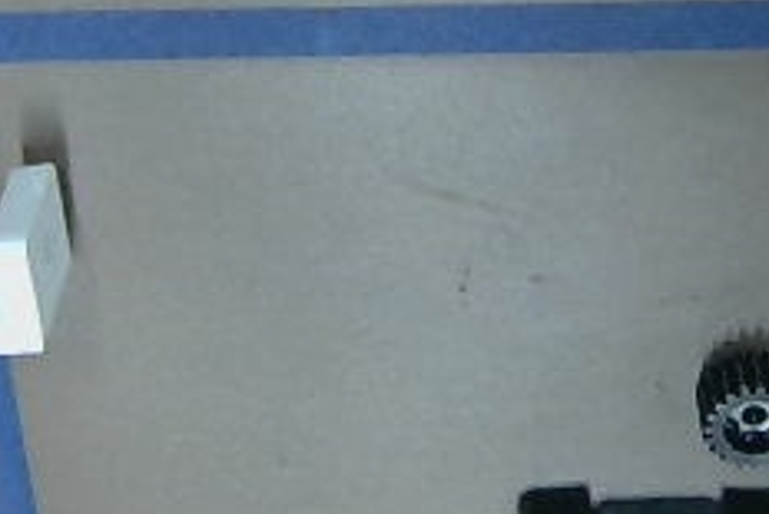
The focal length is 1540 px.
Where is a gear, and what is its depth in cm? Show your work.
Location: (750, 399)
Edges: (739, 346), (766, 463)
Size in the image = sqrt((766 - 739)^2 + (463 - 346)^2) = 120 px
Real size ≈ 2.4 cm
Depth = focal length * real size / size in the image = 1540 * 2.4 / 120 = 30.8 cm
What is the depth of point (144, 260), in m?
0.30
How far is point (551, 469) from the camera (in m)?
0.32
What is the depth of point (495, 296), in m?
0.30
